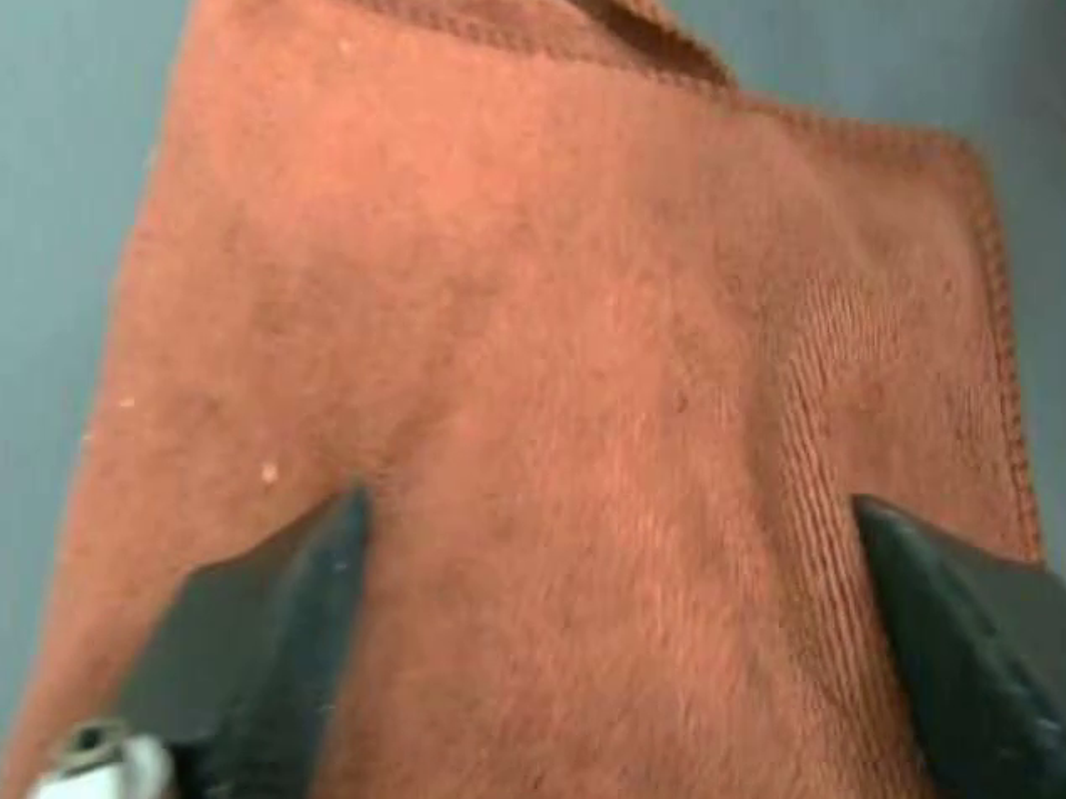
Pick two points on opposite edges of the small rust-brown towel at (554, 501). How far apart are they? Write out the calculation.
Physical span ≈ 17.2 cm
Opposite edges: (67, 516), (1027, 487)
Apparent span = √((1027 − 67)² + (516 − 487)²) = 960 px
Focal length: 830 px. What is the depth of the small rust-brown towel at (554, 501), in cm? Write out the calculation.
Depth = focal length × physical span / apparent span = 830 × 17.2 / 960 = 14.9 cm
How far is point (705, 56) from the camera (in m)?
0.206
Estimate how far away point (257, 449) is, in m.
0.142
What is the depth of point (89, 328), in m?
0.159
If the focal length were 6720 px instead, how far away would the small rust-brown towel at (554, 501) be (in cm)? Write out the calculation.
Depth = focal length × physical span / apparent span = 6720 × 17.2 / 960 = 120.4 cm
